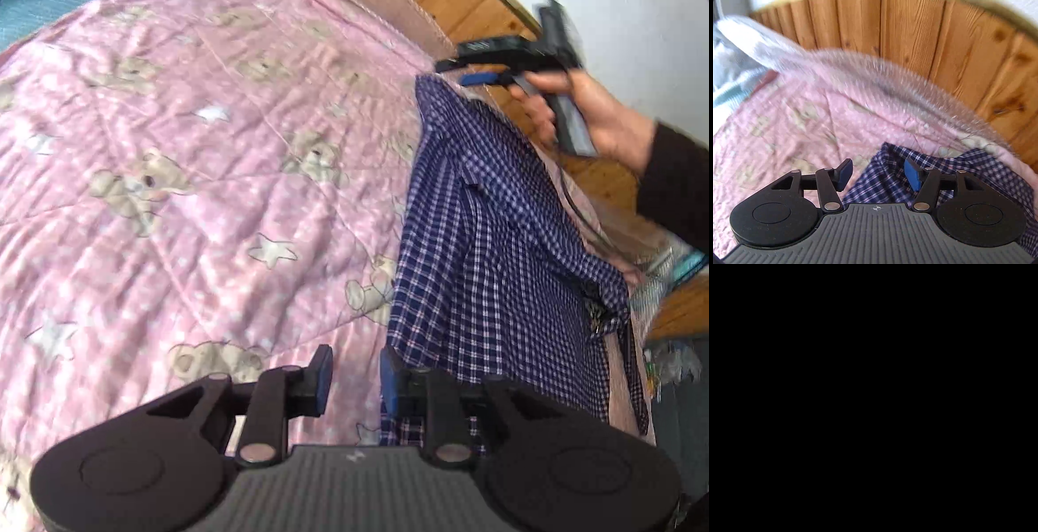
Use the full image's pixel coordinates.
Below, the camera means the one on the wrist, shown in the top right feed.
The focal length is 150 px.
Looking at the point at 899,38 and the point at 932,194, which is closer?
the point at 932,194

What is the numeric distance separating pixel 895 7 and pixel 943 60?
102 mm

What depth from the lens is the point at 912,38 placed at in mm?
184

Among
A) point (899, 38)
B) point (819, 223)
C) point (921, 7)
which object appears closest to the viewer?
point (819, 223)

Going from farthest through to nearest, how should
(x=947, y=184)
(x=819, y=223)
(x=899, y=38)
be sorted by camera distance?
(x=899, y=38) > (x=947, y=184) > (x=819, y=223)

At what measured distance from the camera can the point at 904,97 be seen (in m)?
0.237

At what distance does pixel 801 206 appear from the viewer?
53 millimetres

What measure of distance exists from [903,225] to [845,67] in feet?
0.852

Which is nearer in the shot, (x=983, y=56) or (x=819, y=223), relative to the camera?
(x=819, y=223)

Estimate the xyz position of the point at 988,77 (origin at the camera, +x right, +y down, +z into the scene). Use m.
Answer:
(0.151, -0.073, 0.157)

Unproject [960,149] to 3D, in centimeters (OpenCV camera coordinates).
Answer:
(12.0, 2.6, 19.8)

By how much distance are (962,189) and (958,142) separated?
160 millimetres

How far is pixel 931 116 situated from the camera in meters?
0.229

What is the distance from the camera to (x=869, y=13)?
0.597 ft

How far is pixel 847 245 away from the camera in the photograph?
0.037 metres

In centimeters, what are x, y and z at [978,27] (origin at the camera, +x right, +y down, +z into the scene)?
(11.9, -12.3, 11.9)

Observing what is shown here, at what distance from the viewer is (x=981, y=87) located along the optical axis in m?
0.175

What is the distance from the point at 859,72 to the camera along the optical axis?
24.5 cm

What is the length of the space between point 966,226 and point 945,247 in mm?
14

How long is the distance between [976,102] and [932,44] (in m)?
0.109

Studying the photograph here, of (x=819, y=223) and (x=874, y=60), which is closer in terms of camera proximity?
(x=819, y=223)

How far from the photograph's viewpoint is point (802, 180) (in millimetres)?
78

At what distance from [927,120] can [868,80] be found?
0.117 m
